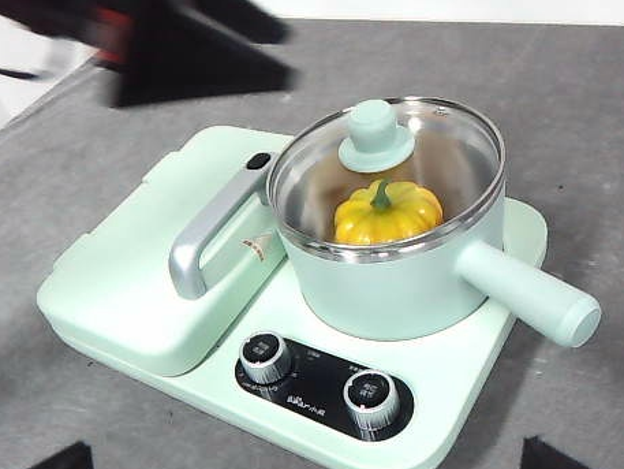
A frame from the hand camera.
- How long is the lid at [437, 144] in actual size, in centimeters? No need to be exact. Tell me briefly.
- From one end to the other, the lid at [437, 144] is roughly 15 centimeters.
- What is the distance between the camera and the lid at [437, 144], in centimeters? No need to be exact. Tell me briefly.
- The estimated depth of the lid at [437, 144] from the camera is 43 centimeters.
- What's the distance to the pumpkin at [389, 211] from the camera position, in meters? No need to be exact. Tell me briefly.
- The z-distance from the camera to the pumpkin at [389, 211] is 0.44 meters.
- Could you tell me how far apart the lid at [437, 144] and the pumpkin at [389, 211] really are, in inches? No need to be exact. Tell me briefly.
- The real-world distance between the lid at [437, 144] and the pumpkin at [389, 211] is approximately 2 inches.
